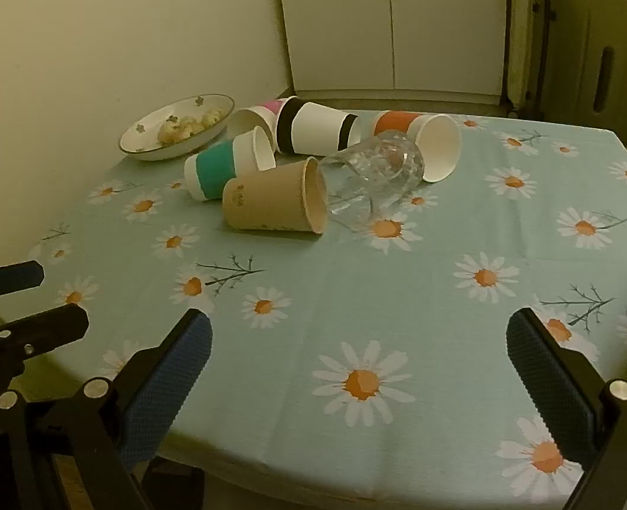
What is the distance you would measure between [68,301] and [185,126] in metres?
0.301

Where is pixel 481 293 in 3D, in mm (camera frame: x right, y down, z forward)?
(130, 33, 264)

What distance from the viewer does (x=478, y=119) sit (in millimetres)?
469

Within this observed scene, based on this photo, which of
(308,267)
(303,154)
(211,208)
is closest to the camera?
(308,267)

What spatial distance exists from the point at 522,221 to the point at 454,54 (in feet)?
4.504

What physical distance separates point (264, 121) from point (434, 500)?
0.408 metres

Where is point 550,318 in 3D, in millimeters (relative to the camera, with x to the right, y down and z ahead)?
(177, 53, 233)

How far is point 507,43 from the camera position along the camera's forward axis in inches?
47.14

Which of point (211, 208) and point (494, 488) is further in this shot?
point (211, 208)

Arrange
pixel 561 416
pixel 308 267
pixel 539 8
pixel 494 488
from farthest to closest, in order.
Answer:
1. pixel 539 8
2. pixel 308 267
3. pixel 494 488
4. pixel 561 416

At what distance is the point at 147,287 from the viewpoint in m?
0.328

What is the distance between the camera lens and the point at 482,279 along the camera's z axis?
27.4cm

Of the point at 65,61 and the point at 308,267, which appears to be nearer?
the point at 308,267

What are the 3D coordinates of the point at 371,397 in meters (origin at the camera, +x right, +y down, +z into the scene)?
(0.035, 0.094, 0.223)

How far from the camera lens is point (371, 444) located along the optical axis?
7.90 inches

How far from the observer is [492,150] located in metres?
0.404

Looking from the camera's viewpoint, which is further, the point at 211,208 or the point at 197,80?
the point at 197,80

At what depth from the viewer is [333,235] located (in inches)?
13.42

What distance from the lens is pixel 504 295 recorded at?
0.844 feet

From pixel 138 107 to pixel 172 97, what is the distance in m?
0.150

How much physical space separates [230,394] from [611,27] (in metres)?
1.242

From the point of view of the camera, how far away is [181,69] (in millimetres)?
981

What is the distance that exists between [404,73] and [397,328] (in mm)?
1525
